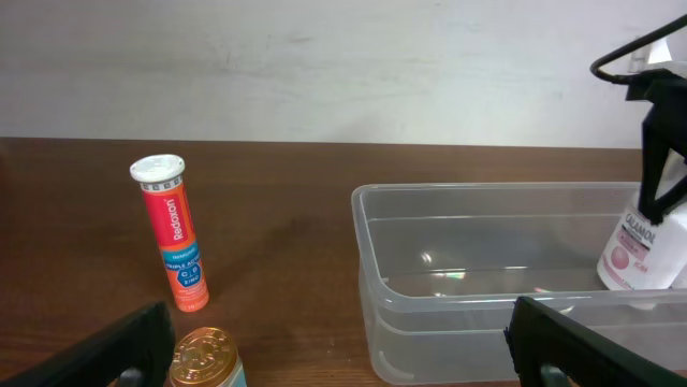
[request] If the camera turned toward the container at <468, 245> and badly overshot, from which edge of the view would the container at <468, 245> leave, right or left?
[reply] left
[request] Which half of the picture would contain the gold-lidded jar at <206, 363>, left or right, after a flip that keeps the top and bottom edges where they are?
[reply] right
